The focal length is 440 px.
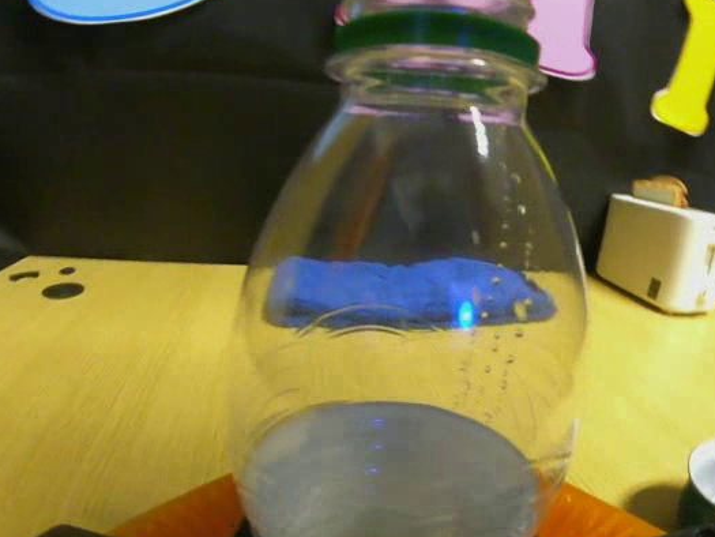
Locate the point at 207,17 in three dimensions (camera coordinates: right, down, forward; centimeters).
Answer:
(-15.5, -28.3, 35.0)

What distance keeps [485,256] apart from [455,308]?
1.1cm

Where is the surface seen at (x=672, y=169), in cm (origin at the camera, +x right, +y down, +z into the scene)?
(49.7, -17.8, 54.4)

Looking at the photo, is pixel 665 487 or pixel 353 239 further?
pixel 665 487

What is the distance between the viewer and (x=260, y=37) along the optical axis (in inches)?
14.71

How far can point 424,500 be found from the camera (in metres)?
0.07

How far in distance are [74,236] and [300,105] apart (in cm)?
31.9

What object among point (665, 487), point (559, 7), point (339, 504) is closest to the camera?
point (339, 504)

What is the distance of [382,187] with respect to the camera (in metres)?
0.07

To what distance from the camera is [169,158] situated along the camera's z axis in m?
0.42

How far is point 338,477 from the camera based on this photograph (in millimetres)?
71

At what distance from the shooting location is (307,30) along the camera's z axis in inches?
14.89

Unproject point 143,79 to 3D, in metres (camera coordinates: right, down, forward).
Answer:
(-0.223, -0.216, 0.369)

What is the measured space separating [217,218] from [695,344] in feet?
1.85

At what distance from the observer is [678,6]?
408 mm

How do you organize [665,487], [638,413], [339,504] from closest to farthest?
[339,504] → [665,487] → [638,413]

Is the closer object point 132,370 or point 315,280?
point 315,280

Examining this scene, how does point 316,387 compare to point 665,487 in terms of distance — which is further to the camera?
point 665,487

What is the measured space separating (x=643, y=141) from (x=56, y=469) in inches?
29.69

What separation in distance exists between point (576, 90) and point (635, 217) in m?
0.22

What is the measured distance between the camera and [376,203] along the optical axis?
72 mm

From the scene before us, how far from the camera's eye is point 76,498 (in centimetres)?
15.4

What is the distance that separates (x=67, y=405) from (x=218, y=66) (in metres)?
0.37
